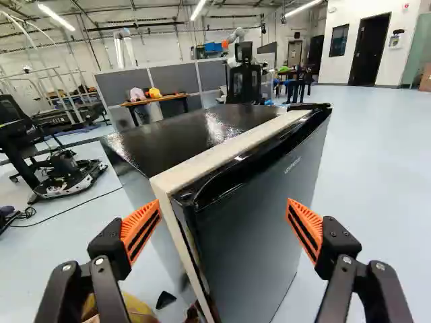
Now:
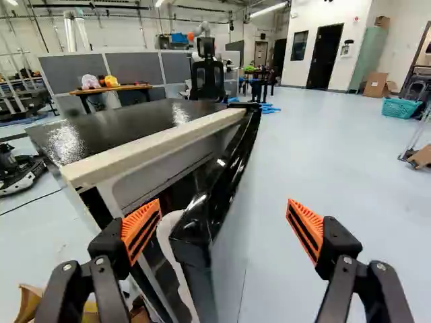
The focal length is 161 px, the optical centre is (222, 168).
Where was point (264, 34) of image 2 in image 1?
[299, 33]
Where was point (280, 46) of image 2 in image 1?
[316, 43]
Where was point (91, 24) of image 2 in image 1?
[136, 42]
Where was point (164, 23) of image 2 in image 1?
[198, 34]
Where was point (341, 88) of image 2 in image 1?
[392, 83]
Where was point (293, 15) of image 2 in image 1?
[331, 10]
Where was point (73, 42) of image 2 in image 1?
[122, 59]
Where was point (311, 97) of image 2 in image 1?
[355, 95]
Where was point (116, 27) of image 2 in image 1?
[156, 43]
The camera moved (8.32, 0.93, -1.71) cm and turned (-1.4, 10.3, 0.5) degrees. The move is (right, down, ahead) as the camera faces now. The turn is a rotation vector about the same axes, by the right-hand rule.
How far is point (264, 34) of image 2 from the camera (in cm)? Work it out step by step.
Match in image 1: (299, 33)
Lens distortion: small
Without the rotation = (299, 33) rotated by (1.4, -10.3, -0.5) degrees = (266, 35)
Disparity in x = 266 − 264 = 2 px, too small to triangulate
Estimated depth ≈ 757.7 cm
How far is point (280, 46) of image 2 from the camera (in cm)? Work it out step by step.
Match in image 1: (316, 43)
Lens distortion: small
Without the rotation = (316, 43) rotated by (1.4, -10.3, -0.5) degrees = (281, 47)
Disparity in x = 281 − 280 = 1 px, too small to triangulate
Estimated depth ≈ 731.1 cm
